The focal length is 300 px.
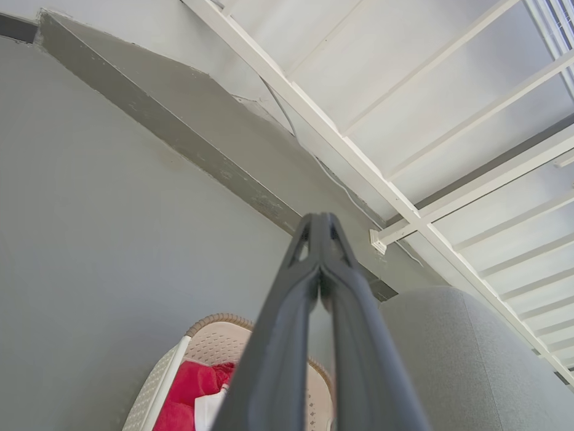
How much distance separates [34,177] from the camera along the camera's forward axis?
469mm

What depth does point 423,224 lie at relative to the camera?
905mm

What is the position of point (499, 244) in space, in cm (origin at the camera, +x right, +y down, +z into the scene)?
(75.2, 10.3, 101.0)

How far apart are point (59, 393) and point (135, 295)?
0.501ft

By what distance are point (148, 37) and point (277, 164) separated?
0.411 m

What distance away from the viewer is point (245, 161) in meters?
0.732

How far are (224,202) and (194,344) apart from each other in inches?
14.48

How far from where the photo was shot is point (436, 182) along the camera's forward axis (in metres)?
1.086

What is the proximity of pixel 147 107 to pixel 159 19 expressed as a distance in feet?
0.617

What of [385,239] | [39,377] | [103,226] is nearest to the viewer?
[39,377]

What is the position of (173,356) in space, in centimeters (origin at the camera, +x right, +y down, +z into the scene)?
(-12.6, 15.6, 34.4)

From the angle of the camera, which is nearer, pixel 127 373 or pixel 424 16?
pixel 127 373

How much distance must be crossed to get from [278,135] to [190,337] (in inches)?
26.41

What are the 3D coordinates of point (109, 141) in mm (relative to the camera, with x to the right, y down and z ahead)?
(-342, -143, 590)

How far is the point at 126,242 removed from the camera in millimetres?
520

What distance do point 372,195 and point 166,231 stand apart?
2.455ft

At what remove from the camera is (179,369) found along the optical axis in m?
0.435

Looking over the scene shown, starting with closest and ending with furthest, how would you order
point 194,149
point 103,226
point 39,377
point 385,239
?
point 39,377 → point 103,226 → point 194,149 → point 385,239

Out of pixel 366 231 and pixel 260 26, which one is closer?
pixel 260 26

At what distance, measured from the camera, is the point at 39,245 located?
0.431 metres

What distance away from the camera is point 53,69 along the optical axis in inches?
22.73

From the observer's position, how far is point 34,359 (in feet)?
1.219

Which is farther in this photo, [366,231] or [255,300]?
[366,231]
